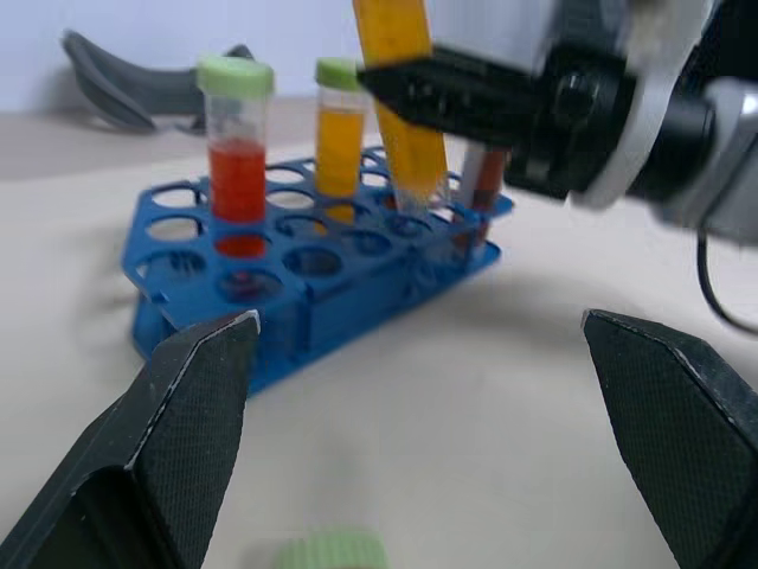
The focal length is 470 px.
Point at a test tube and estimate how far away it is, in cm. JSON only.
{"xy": [344, 100], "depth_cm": 25.3}
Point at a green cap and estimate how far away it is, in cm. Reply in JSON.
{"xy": [235, 77], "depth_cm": 19.8}
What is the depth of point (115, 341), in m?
0.22
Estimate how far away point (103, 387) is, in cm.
19.5
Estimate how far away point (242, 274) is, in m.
0.21
